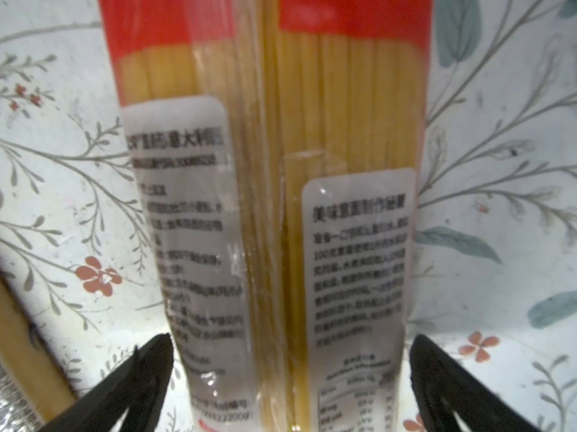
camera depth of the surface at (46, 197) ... 3.8 inches.
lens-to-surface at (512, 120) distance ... 3.0 inches.
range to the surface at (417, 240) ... 3.6 inches.
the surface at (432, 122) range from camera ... 3.1 inches.
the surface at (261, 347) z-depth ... 2.8 inches.
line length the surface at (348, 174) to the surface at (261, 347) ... 2.1 inches.
